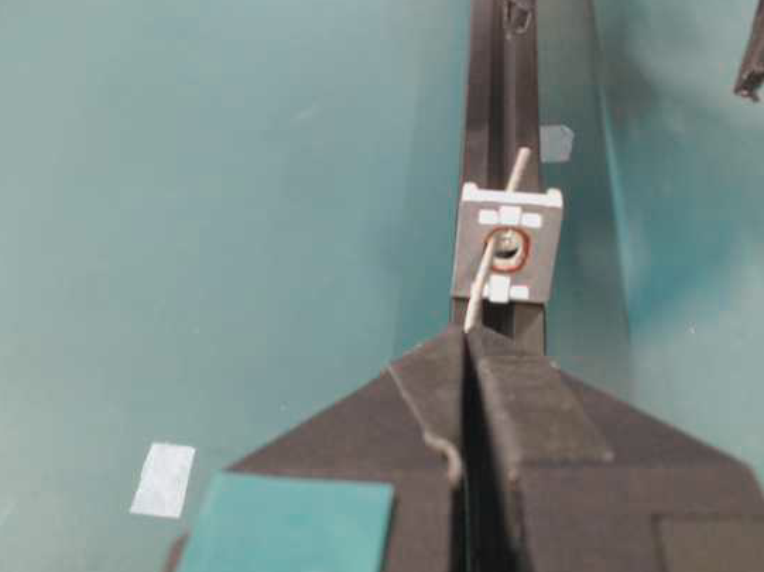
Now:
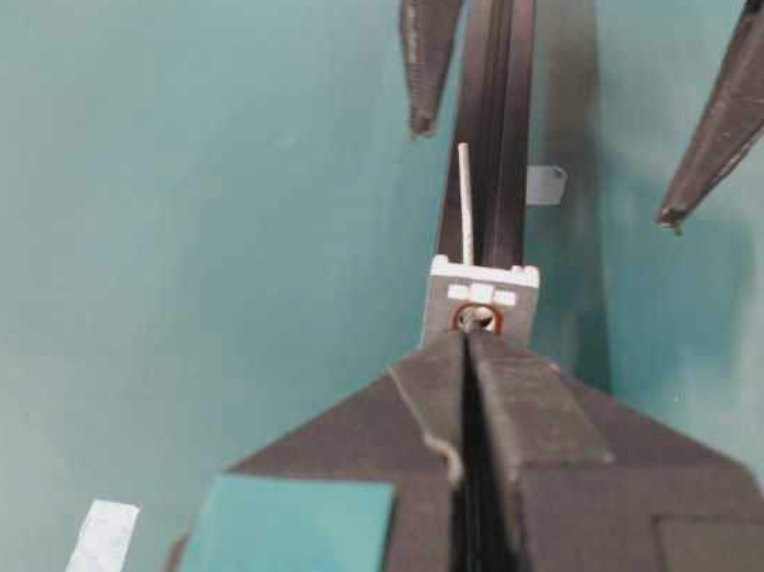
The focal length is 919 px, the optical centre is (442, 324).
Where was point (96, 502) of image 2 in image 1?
[154, 445]
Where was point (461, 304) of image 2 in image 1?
[490, 229]
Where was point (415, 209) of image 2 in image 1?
[433, 170]
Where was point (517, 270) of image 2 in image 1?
[540, 193]
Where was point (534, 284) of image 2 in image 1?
[558, 205]
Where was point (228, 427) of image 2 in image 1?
[272, 373]
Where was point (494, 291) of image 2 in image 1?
[522, 213]
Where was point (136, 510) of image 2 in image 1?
[192, 451]
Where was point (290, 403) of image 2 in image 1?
[328, 349]
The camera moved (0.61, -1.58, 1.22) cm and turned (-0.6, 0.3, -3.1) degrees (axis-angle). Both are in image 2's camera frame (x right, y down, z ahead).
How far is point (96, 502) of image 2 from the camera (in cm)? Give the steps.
Match in image 1: (154, 445)
Lens distortion: small
Without the rotation = (154, 445) rotated by (0.6, -0.3, 3.1) degrees = (143, 420)
Parallax in y = 420 − 502 = -82 px
Pixels from centre = 420 − 324 = 96 px
Depth = (focal length × move down − pixels from centre × move ahead) / parallax = (919 × (-1.58) − 96 × 1.22) / (-82) = (-1452.02 − 117.12) / (-82) = -1569.14 / (-82) = 19.1 cm
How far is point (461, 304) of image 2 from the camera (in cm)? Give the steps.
Match in image 1: (490, 229)
Lens distortion: small
Without the rotation = (490, 229) rotated by (0.6, -0.3, 3.1) degrees = (491, 222)
Parallax in y = 222 − 304 = -82 px
Pixels from centre = 222 − 324 = -102 px
Depth = (focal length × move down − pixels from centre × move ahead) / parallax = (919 × (-1.58) − (-102) × 1.22) / (-82) = (-1452.02 − (-124.44)) / (-82) = -1327.58 / (-82) = 16.2 cm
